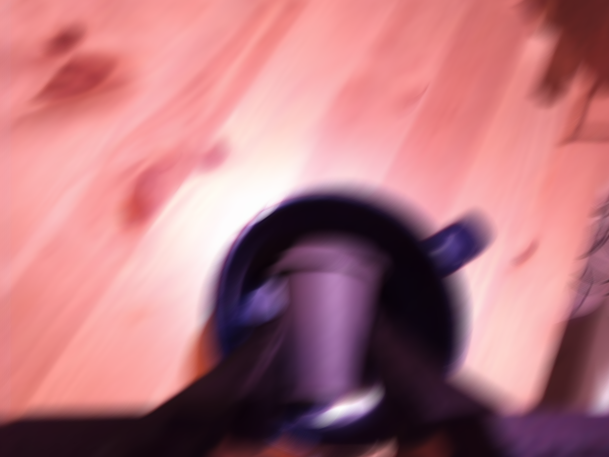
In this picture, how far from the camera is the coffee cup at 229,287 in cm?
14.1 centimetres
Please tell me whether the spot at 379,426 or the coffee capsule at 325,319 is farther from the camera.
the spot at 379,426
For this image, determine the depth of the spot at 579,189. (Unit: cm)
27.1 centimetres
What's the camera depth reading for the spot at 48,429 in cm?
5.6 centimetres
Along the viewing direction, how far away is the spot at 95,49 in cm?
24.9 centimetres
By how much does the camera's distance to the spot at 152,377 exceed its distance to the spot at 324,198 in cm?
5.9 centimetres
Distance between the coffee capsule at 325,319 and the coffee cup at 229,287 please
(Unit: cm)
4.0 centimetres
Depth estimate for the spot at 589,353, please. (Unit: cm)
25.0 centimetres
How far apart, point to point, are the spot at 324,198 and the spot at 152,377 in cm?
12.7 centimetres
